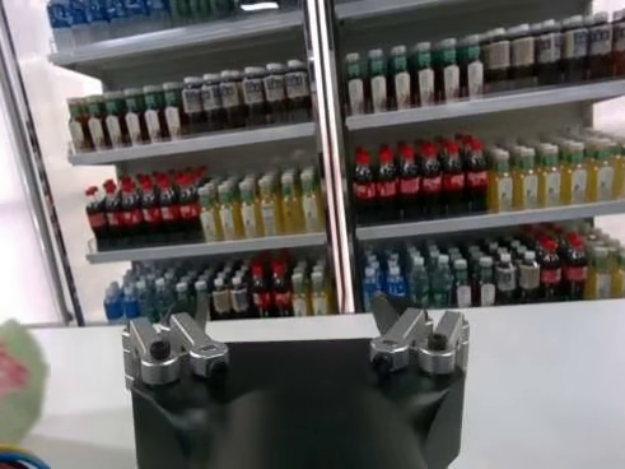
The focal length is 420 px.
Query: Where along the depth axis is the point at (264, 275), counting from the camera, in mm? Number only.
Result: 1520
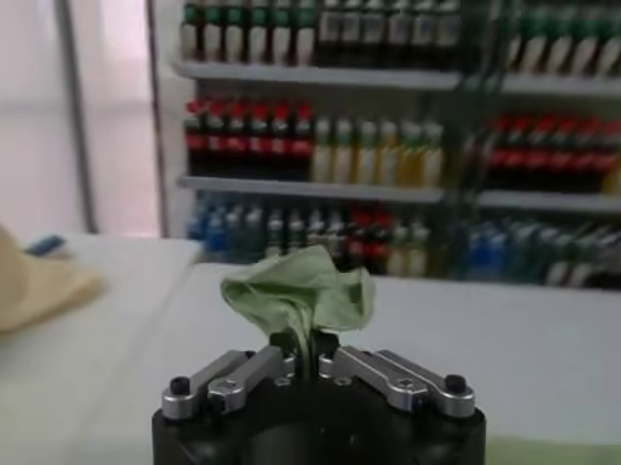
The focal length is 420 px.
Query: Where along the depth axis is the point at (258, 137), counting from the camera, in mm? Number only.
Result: 1382
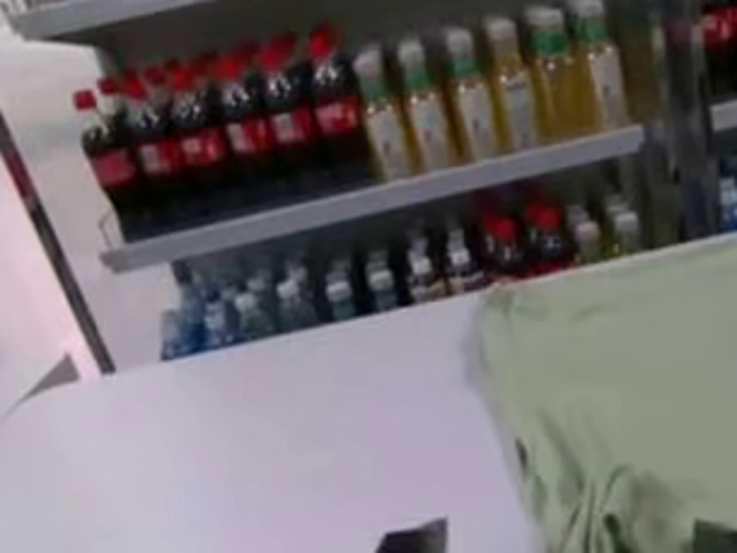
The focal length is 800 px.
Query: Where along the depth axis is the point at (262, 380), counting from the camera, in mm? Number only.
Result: 488
